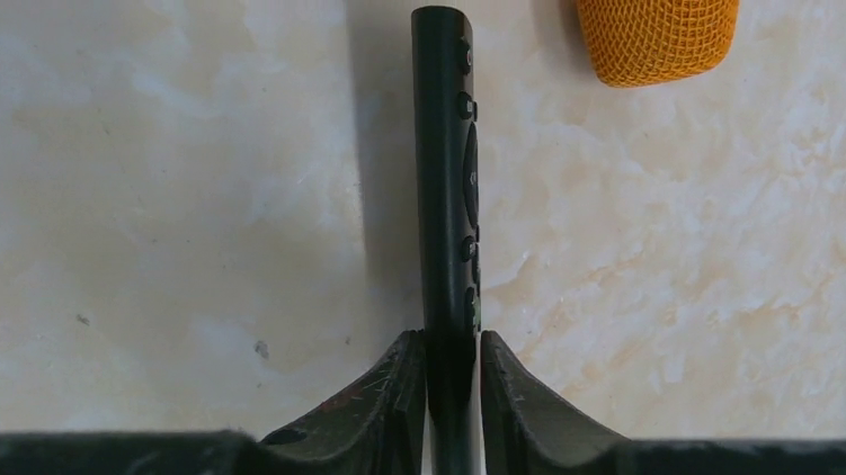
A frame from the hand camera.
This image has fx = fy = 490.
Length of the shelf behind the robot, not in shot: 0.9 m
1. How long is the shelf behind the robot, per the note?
The shelf is 0.9 m long.
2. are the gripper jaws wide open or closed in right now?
The jaws are closed in, with just a narrow gap between the tips.
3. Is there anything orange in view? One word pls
Yes
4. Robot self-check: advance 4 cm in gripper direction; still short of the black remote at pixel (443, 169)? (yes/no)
No.
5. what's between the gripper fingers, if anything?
a black remote
